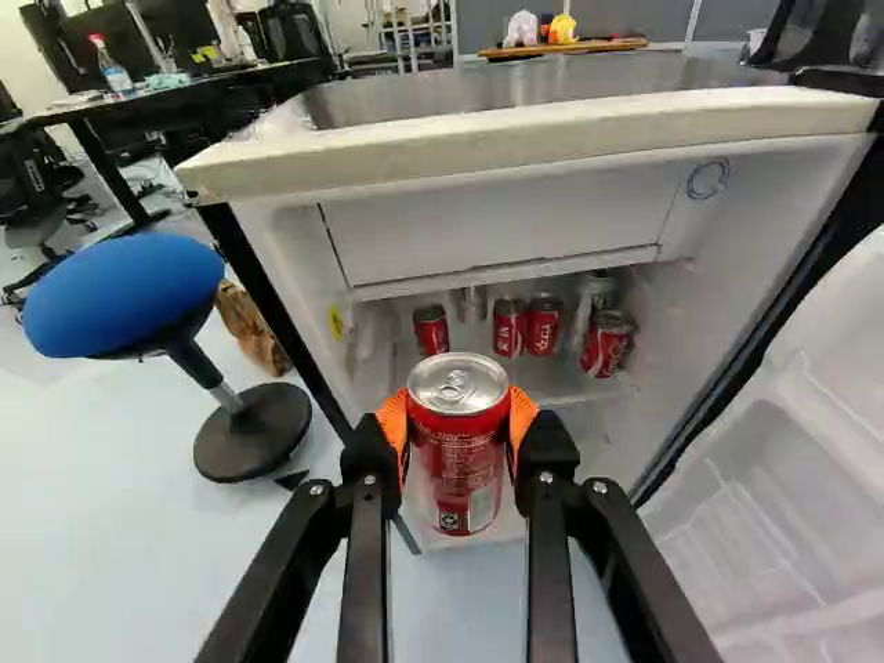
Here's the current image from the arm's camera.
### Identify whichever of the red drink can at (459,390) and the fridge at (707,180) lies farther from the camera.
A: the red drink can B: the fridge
B: the fridge

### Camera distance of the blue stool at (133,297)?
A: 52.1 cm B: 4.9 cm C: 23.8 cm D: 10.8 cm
A: 52.1 cm

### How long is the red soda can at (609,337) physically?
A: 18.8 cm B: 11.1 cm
B: 11.1 cm

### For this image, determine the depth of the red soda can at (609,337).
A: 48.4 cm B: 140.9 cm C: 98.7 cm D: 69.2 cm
A: 48.4 cm

